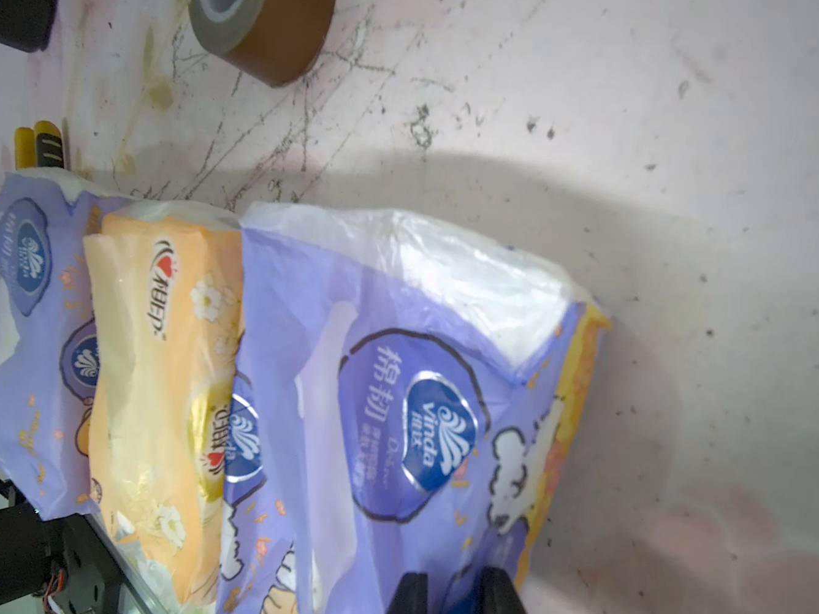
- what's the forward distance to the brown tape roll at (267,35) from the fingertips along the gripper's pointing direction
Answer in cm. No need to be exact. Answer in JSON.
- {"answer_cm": 11}
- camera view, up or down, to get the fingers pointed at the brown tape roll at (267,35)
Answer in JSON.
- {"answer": "up"}
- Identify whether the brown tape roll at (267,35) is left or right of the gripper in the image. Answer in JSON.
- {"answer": "left"}
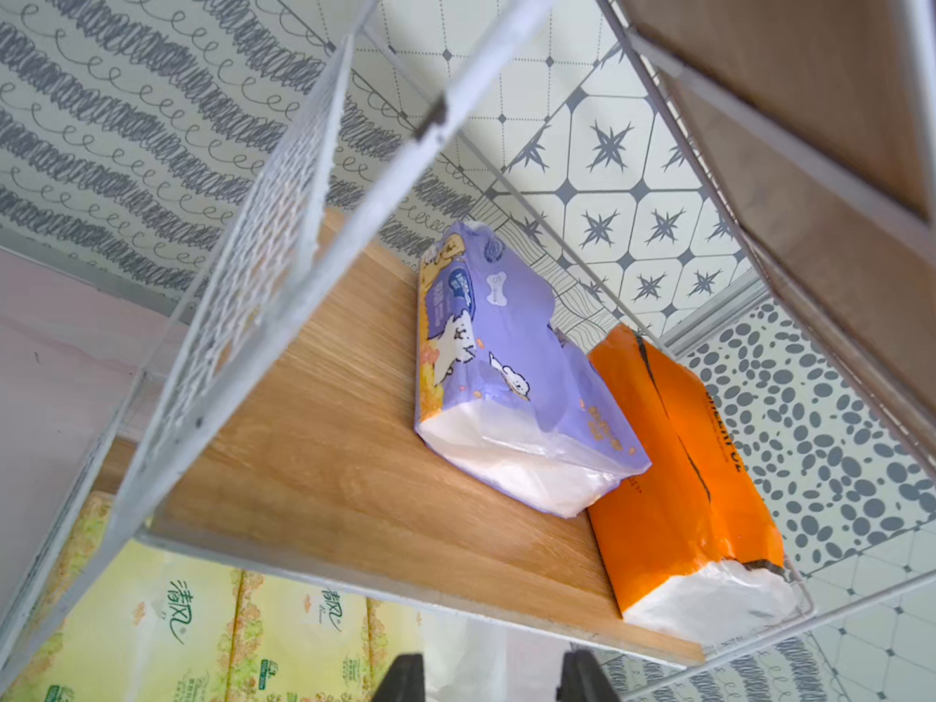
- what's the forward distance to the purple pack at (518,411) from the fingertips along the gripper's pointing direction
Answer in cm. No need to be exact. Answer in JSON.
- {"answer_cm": 11}
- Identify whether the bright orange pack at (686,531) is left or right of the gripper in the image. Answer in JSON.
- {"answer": "right"}
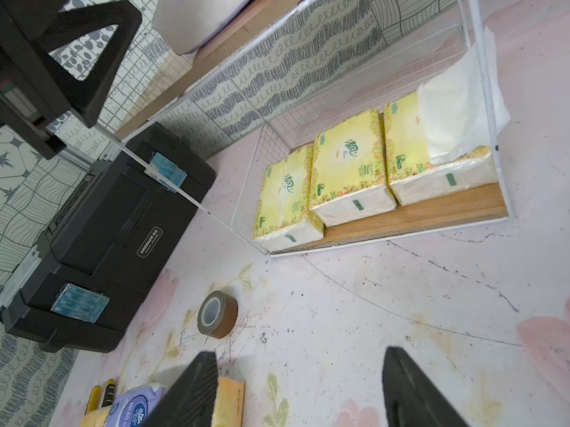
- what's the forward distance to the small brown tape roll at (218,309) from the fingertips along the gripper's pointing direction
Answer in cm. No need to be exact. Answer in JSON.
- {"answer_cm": 24}
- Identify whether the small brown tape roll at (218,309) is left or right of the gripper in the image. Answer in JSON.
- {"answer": "left"}
